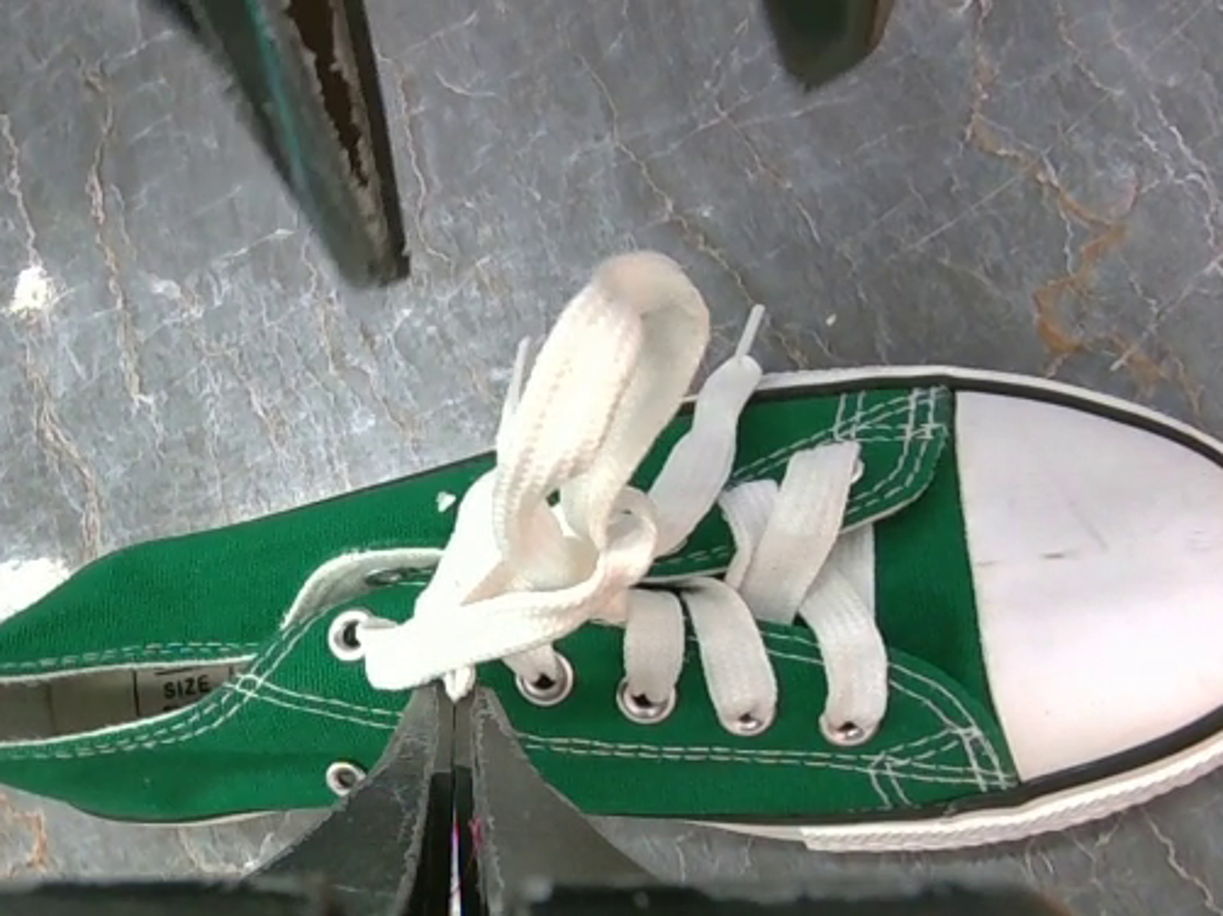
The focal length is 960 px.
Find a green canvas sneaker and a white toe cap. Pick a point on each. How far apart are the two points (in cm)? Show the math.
Green canvas sneaker: at (944, 615), depth: about 15.9 cm
White toe cap: at (1112, 537), depth: about 15.6 cm
Difference across the image: about 3.0 cm
Depth difference = 15.9 - 15.6 = 0.3 cm
Straight-line distance = sqrt(difference across the image^2 + depth difference^2) = sqrt(3.0^2 + 0.3^2) = 3.0 cm
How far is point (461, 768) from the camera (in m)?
0.11
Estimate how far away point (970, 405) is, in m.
0.17
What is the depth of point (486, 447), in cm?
23.1
